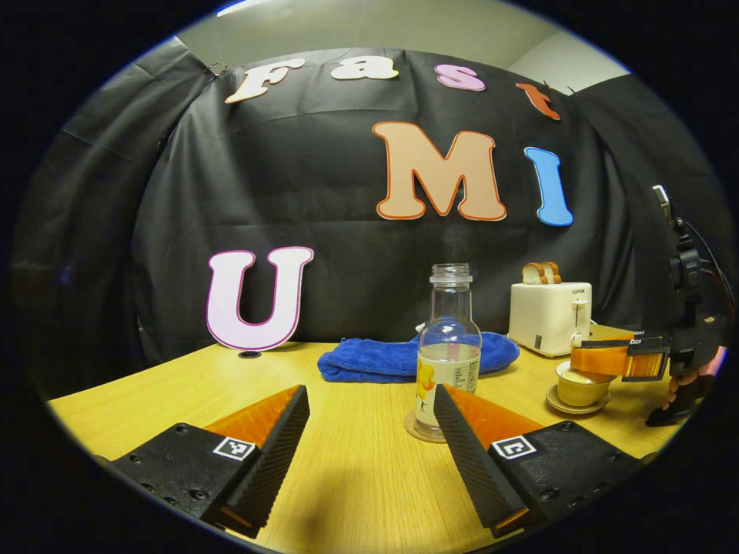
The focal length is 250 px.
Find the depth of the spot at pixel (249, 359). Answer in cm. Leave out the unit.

42.9

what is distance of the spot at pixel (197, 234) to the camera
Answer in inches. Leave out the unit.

20.1

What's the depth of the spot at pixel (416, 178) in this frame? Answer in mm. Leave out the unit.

558

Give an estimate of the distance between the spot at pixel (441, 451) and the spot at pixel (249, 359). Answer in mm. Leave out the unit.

407

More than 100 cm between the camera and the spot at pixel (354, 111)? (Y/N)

N

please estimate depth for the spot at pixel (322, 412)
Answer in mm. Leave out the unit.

249

